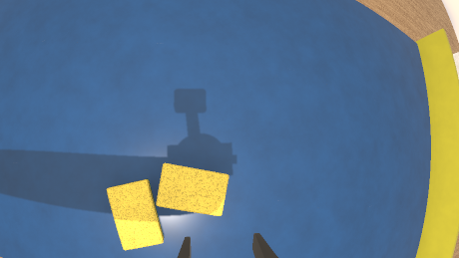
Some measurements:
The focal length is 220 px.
Q: Which lies nearer to the arm's fingertips, point (221, 220) or the sponge seen at (192, 189)?
A: The sponge seen at (192, 189).
Q: What distance lies between point (179, 148) and the tips of the gripper? Roughly is fine. Write numbers in words.
A: Twenty-eight centimetres.
Q: Given the gripper's current pointing direction, how far ahead of the fingertips is the sponge seen at (135, 214)? Roughly is fine. Write numbers in words.
A: Twenty-two centimetres.
